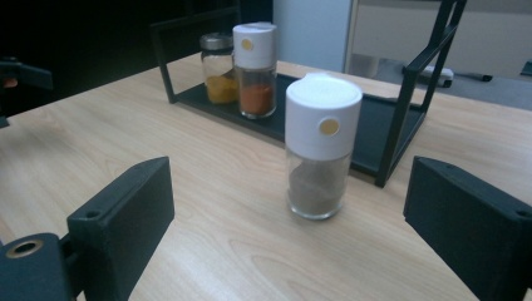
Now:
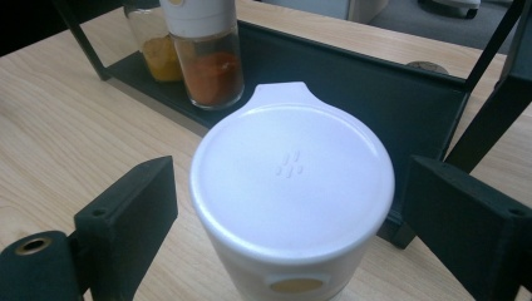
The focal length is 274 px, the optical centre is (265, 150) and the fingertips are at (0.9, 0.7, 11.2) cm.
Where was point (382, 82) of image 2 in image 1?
[371, 106]
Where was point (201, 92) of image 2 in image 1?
[249, 104]
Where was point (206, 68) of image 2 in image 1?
[255, 89]
